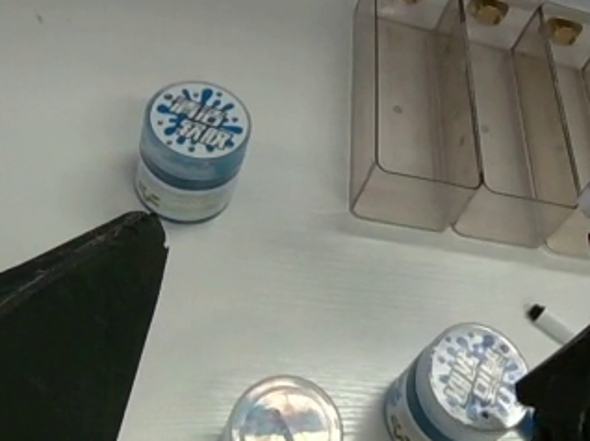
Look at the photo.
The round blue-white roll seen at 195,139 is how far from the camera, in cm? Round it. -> 43 cm
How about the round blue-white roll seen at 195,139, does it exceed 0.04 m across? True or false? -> true
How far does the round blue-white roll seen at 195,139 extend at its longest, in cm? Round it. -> 9 cm
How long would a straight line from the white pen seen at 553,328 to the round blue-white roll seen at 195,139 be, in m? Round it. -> 0.28 m
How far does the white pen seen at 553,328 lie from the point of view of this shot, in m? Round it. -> 0.52 m
